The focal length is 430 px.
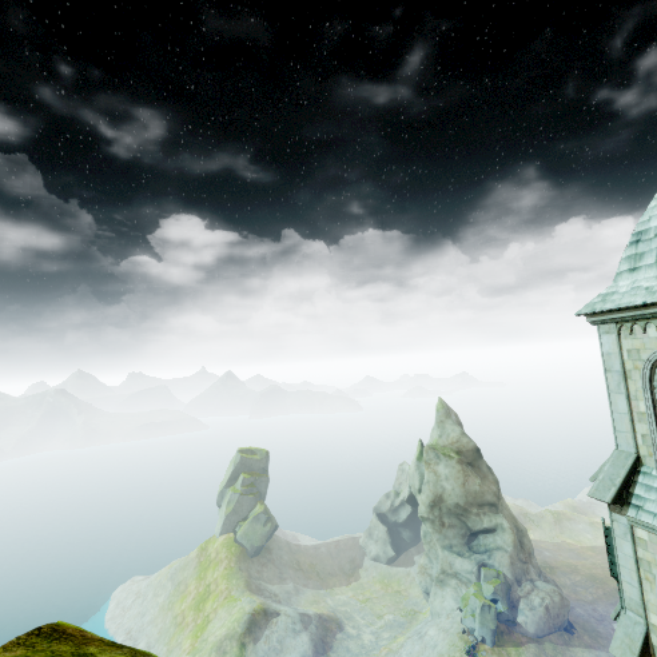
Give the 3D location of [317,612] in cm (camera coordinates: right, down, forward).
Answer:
(-142, 4183, 6659)

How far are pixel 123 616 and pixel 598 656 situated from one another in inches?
2892

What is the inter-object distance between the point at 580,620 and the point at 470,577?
16.3m

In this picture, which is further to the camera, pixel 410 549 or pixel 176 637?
pixel 410 549

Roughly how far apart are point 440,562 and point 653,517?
191 feet

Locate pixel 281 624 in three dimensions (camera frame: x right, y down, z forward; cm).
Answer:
(-630, 4054, 6224)

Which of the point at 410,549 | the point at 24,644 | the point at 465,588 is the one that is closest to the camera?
the point at 24,644

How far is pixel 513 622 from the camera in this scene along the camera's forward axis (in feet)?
182

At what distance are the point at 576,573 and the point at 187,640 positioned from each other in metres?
62.2

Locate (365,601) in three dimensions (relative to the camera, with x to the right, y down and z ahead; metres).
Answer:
(6.30, 44.28, 72.80)

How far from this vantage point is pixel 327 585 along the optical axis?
78236 millimetres

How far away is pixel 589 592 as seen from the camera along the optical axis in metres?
67.4

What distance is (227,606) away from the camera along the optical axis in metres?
67.1

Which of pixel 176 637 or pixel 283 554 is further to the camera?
pixel 283 554

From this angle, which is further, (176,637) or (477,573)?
(176,637)

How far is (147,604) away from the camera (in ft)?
254

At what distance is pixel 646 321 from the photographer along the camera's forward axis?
13283 mm

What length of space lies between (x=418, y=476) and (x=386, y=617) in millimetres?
20923

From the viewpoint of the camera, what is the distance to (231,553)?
251ft

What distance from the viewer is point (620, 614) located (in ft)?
50.8

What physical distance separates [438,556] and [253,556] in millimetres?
32042

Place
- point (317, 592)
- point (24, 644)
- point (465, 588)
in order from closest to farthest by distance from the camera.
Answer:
point (24, 644)
point (465, 588)
point (317, 592)

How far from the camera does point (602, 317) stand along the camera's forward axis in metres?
14.6
